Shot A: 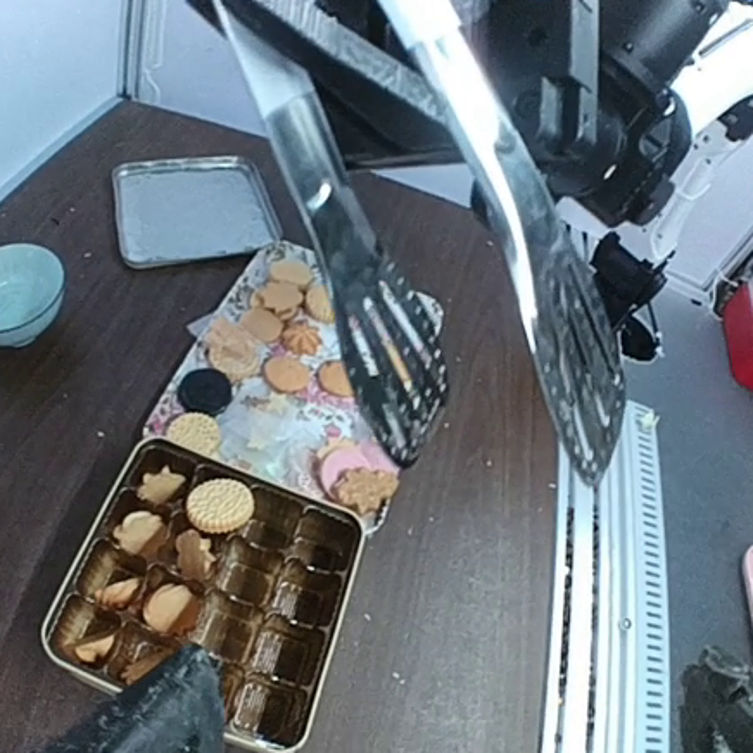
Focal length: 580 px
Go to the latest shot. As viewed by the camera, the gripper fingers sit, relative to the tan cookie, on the right.
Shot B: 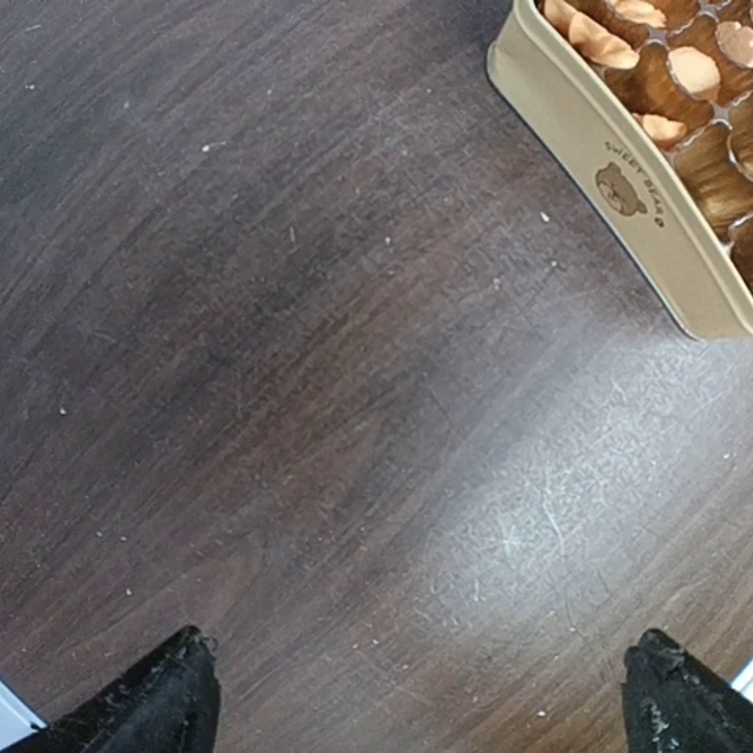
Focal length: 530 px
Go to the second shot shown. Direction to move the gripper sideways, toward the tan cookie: right.
